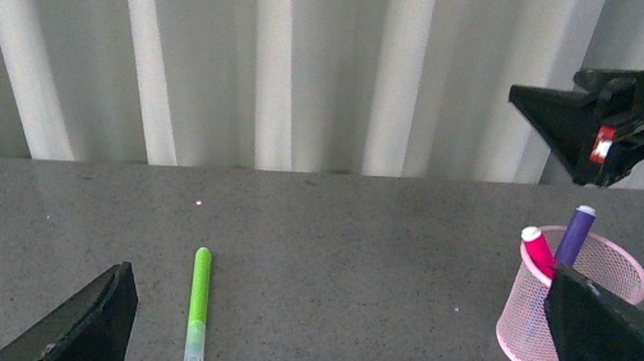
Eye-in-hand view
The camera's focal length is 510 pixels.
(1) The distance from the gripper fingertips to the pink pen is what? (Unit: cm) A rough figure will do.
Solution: 35 cm
